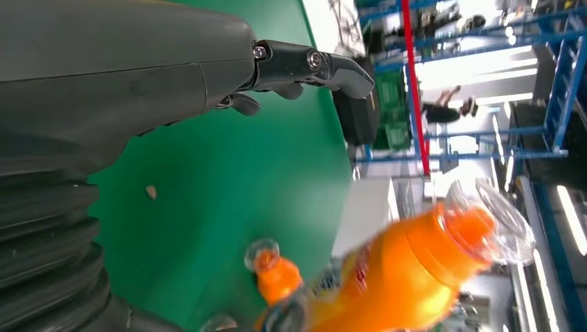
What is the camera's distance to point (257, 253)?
0.49 metres

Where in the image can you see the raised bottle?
(409,277)
